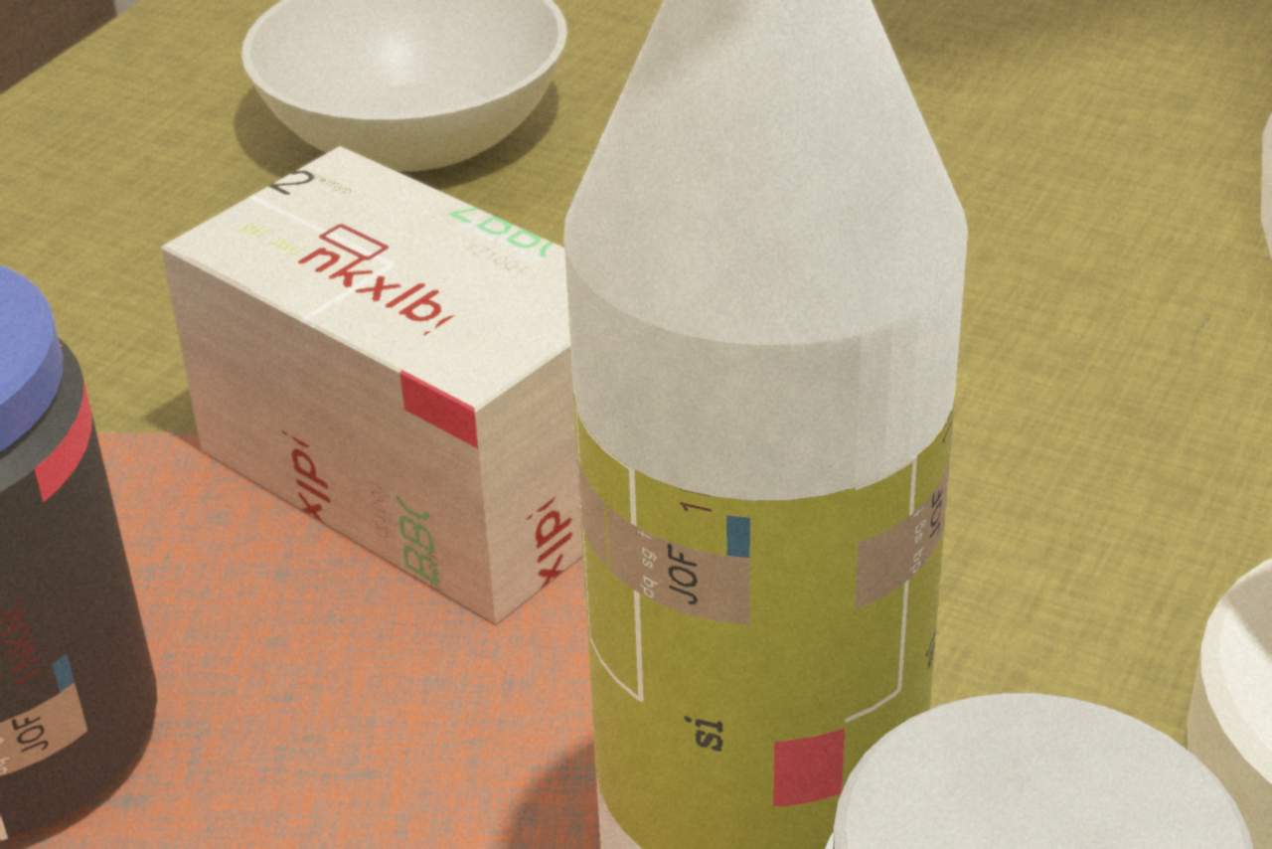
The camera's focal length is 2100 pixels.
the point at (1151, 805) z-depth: 0.365 m.
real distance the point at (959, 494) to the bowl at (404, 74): 0.314 m.
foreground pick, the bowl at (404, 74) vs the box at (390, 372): The box.
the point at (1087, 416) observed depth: 0.650 m.
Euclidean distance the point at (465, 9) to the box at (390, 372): 0.303 m.
